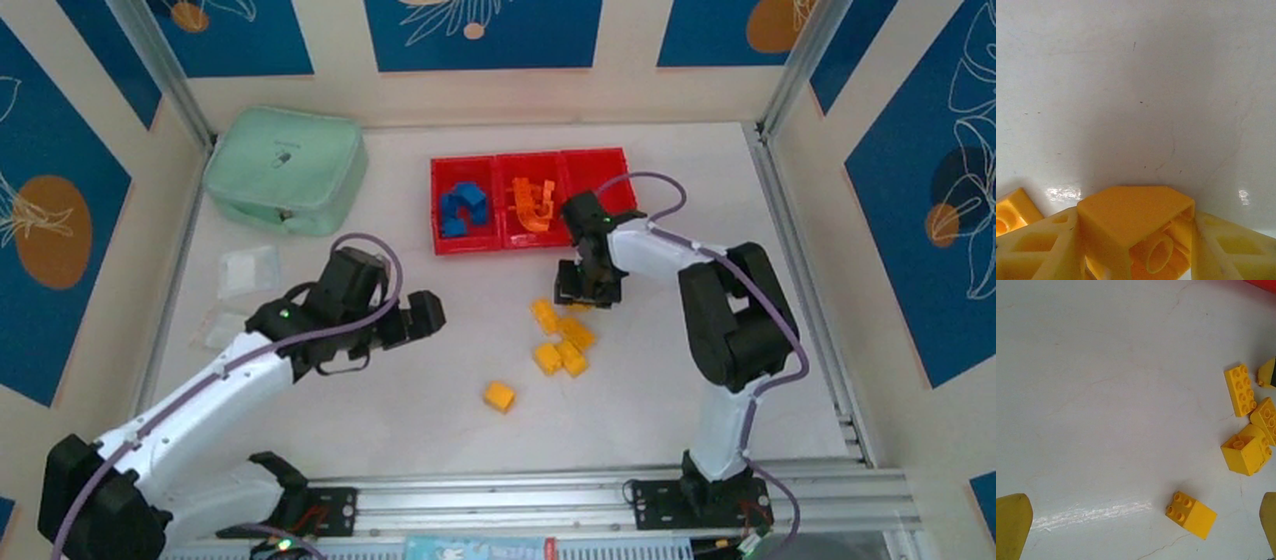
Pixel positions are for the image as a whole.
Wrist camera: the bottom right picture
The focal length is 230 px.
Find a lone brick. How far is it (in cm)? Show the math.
Position in the image: (1191, 513)
Edge pixels: (1171, 503), (1212, 526)
Size in the image = sqrt((1212 - 1171)^2 + (526 - 503)^2) = 47 px
Actual size ≈ 5.0 cm
Distance from the camera = focal length * actual size / size in the image = 230 * 5.0 / 47 = 24.5 cm
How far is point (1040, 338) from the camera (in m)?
0.190
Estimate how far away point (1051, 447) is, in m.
0.197
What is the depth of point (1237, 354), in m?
0.302
